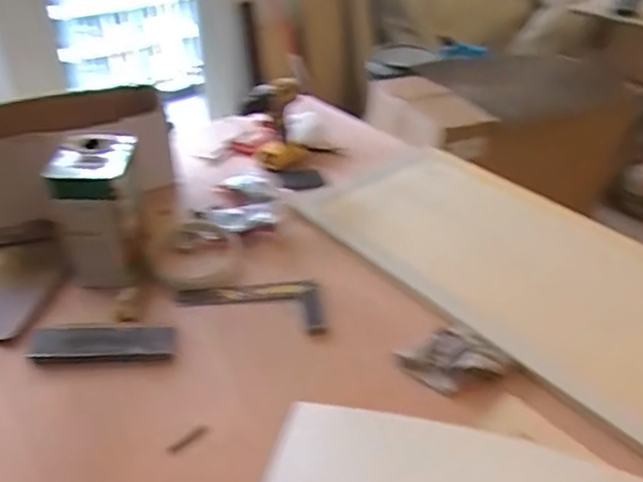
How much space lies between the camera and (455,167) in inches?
49.89

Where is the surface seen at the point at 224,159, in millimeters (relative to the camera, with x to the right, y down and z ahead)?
(-267, -226, 1529)

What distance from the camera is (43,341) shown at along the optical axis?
0.881m

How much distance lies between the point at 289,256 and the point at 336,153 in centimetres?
38.5

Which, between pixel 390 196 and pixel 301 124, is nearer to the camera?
pixel 390 196

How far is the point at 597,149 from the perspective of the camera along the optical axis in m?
1.964

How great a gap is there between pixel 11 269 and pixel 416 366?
809 mm

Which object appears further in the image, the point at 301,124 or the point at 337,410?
the point at 301,124

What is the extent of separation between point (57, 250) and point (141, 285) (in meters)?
0.218

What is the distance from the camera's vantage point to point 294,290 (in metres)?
1.003

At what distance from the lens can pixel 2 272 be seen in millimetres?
1098

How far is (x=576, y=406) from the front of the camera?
0.773 meters

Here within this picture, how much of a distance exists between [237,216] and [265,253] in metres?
0.102

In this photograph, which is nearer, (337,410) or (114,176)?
(337,410)

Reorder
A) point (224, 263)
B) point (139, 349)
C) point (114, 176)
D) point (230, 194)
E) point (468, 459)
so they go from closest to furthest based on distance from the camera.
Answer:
point (468, 459)
point (139, 349)
point (114, 176)
point (224, 263)
point (230, 194)

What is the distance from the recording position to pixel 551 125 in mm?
1895

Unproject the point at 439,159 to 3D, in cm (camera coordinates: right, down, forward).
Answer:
(27.3, -18.9, 128.1)

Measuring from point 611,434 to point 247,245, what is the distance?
722 mm

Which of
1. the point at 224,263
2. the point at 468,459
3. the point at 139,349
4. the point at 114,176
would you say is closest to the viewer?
the point at 468,459

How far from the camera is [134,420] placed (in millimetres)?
945

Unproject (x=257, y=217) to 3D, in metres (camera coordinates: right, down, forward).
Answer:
(-0.135, -0.050, 1.165)

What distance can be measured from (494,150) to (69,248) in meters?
1.479

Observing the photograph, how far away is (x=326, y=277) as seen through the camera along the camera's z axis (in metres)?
1.026
